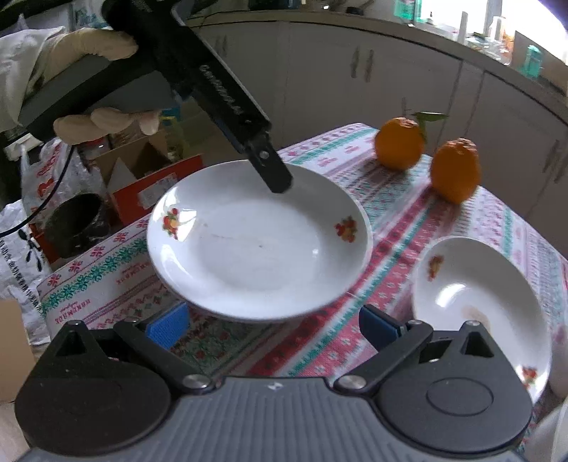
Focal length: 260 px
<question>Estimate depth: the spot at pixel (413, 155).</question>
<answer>32.8 cm.</answer>
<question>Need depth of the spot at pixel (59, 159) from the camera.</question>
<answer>75.3 cm.</answer>
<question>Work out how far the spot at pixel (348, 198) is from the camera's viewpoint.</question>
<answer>22.8 cm.</answer>
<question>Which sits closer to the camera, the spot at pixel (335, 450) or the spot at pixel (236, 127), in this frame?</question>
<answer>The spot at pixel (335, 450).</answer>
